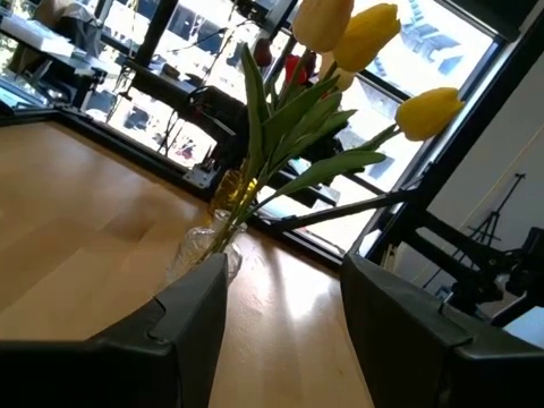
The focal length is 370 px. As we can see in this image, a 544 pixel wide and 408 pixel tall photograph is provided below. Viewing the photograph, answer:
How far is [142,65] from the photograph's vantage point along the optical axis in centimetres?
108.3

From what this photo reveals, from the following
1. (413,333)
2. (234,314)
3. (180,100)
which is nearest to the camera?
(413,333)

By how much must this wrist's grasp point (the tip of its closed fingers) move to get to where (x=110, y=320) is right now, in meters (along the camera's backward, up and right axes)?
(-0.221, -0.089, -0.153)

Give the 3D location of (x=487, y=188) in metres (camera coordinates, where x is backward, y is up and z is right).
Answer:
(-3.491, 0.138, 1.954)

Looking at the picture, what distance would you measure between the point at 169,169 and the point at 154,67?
52.0 cm

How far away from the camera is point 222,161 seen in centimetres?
79.3

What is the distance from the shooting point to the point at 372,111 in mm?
3652

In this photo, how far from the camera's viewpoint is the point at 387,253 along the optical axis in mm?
808

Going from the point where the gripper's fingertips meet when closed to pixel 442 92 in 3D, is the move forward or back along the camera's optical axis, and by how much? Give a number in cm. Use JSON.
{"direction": "forward", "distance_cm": 15.7}

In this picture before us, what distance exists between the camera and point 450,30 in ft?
11.11

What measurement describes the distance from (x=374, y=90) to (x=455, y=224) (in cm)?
148.8

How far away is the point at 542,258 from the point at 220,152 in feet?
2.34

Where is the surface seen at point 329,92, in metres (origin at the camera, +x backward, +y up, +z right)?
(-0.286, 0.086, 0.043)

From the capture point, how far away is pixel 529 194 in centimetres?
344.8

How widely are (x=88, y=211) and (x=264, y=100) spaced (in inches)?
12.66

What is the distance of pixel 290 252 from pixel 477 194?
10.802 feet

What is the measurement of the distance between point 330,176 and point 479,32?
385.2 centimetres

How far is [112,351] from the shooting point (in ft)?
0.12

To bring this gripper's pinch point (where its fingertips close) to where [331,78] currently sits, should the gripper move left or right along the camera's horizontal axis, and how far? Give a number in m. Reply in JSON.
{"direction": "right", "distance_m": 0.039}

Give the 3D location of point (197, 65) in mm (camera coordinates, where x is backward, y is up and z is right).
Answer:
(-3277, 1256, -676)

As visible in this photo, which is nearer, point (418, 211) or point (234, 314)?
point (234, 314)

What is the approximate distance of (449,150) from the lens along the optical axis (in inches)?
30.69

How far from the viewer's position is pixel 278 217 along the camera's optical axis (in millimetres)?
826

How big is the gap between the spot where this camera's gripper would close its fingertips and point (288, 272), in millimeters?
574

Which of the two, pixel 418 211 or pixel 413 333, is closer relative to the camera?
pixel 413 333

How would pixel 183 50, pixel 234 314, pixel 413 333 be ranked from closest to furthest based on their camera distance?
pixel 413 333
pixel 234 314
pixel 183 50
